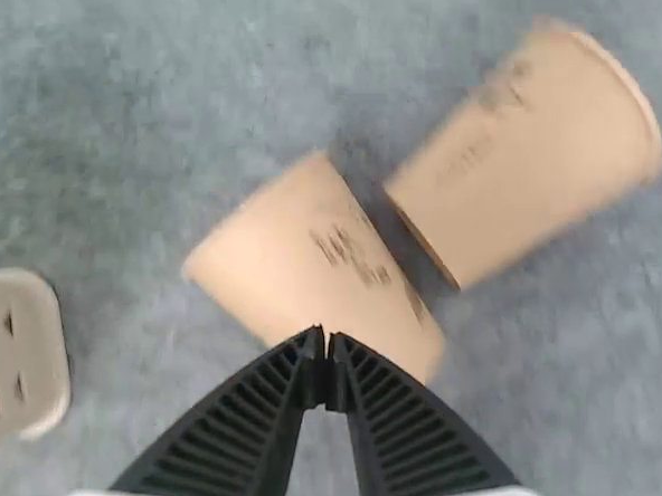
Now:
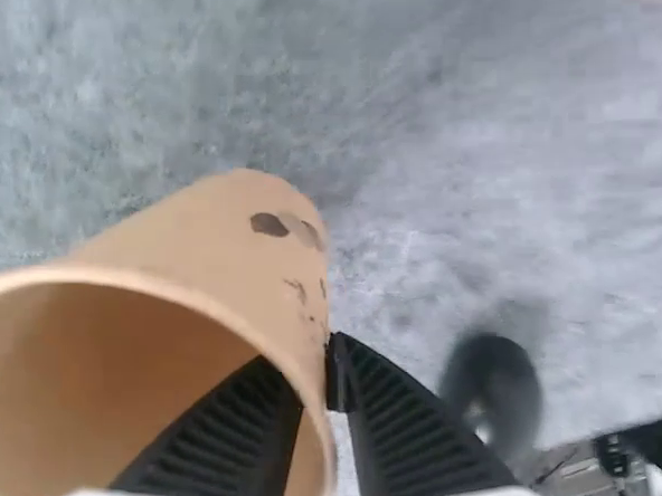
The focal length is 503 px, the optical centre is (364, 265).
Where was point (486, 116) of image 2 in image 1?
out of view
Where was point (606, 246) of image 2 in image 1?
out of view
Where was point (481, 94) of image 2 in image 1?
out of view
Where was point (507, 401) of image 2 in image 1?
out of view
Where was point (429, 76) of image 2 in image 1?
out of view
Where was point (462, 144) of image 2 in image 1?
out of view
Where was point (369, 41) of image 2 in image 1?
out of view
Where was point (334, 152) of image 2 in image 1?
out of view
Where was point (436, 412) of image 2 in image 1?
on the gripper
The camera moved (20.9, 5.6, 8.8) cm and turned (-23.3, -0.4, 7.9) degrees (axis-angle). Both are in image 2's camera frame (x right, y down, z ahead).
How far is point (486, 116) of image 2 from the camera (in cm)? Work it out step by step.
Same point in image 1: out of view, so can't triangulate
Estimated depth: about 18.4 cm
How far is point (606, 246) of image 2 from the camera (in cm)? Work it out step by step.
Same point in image 1: out of view, so can't triangulate
Estimated depth: about 20.8 cm
